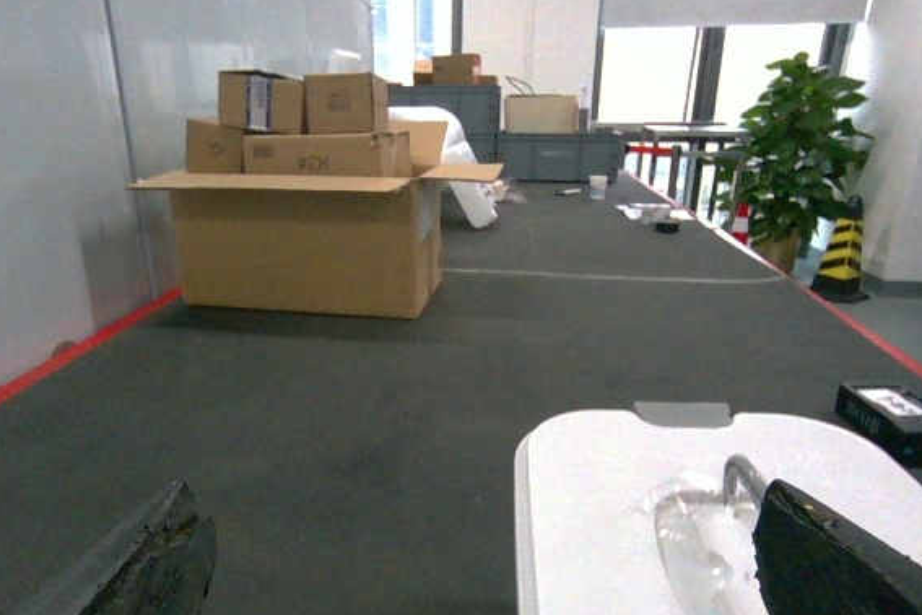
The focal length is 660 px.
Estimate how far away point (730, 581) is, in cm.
31.7
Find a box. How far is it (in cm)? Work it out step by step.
Location: (259, 101)
Edges: (218, 101), (303, 101)
Size in the image = 303 − 218 = 85 px
Real size ≈ 14.8 cm
Distance from the camera = focal length × real size ÷ size in the image = 660 × 14.8 ÷ 85 = 114.9 cm
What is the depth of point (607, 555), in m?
0.336
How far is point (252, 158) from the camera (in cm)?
116.8
